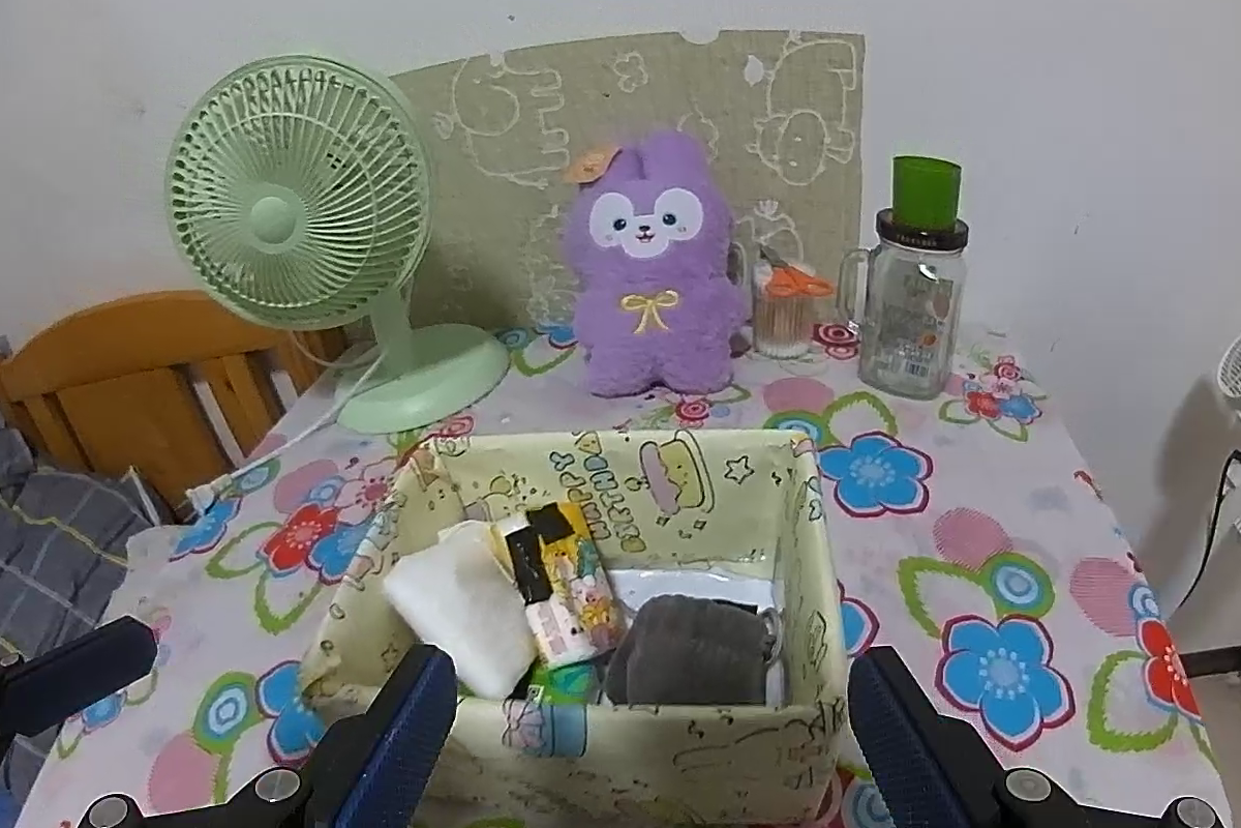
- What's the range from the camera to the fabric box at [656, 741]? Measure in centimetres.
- It's roughly 18.7 cm from the lens.
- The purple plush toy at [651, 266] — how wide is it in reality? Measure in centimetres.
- Looks like 12.4 cm.
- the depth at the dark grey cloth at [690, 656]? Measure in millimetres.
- It's about 257 mm away.
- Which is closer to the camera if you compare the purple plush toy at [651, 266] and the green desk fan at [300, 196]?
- That would be the green desk fan.
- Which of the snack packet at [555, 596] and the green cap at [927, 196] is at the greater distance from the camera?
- The green cap lies farther out.
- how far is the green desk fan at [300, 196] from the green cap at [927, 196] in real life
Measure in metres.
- Estimated: 0.428 m.
